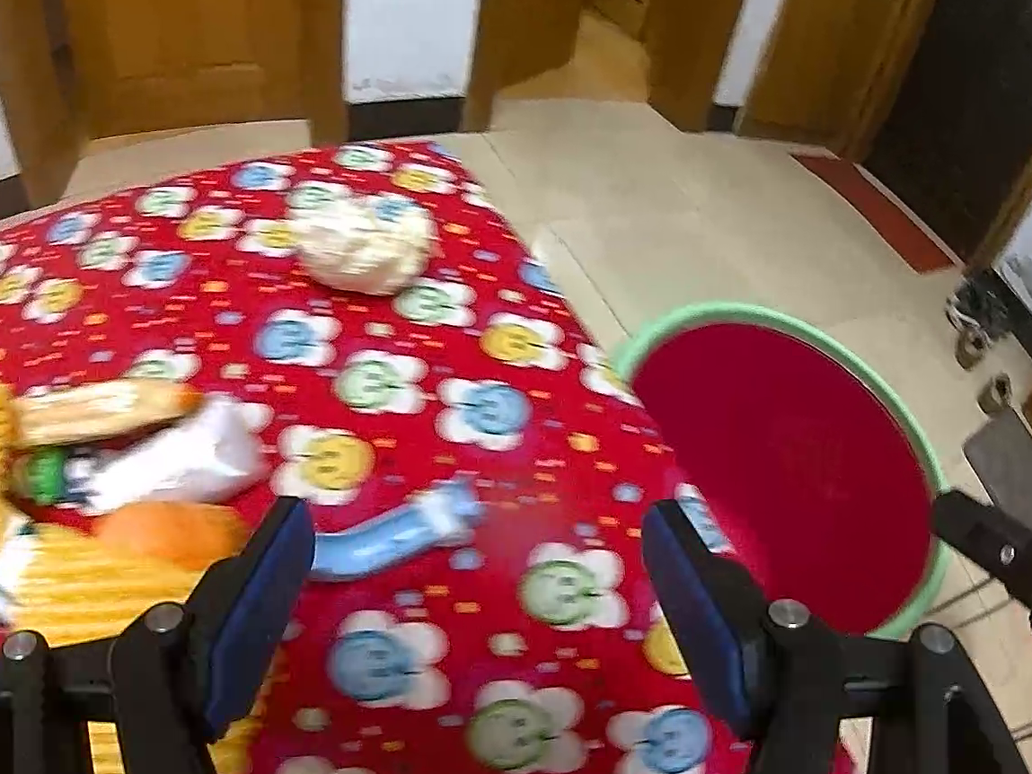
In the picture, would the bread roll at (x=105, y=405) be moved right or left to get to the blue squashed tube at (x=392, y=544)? right
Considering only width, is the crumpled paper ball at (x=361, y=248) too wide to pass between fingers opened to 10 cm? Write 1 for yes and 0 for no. 0
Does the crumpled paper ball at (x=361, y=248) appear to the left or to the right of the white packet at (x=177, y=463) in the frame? right
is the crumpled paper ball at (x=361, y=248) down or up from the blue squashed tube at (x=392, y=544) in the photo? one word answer up
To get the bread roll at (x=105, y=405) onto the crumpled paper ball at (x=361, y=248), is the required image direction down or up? up
